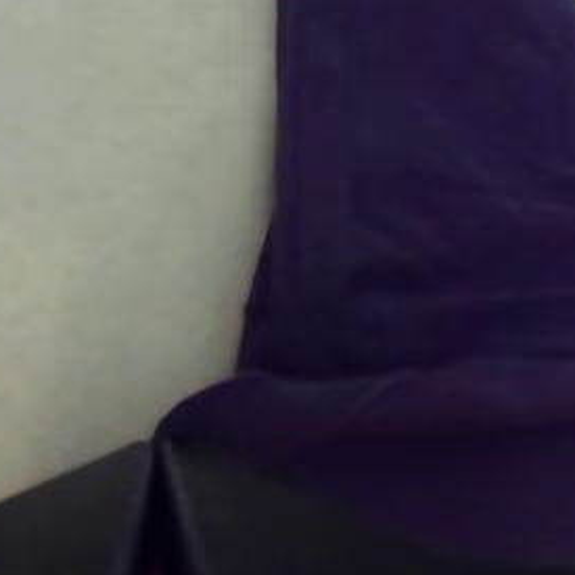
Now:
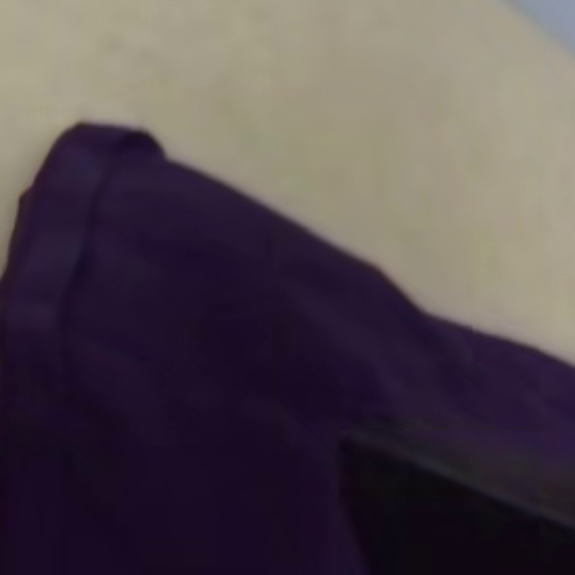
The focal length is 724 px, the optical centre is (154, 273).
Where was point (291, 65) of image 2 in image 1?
out of view
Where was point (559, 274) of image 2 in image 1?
out of view
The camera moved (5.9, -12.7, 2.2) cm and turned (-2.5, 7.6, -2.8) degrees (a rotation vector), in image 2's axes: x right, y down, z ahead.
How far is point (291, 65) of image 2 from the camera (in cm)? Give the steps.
In image 1: out of view, so can't triangulate
Estimated depth: about 26.3 cm
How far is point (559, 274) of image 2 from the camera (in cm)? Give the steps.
In image 1: out of view, so can't triangulate
Estimated depth: about 30.4 cm
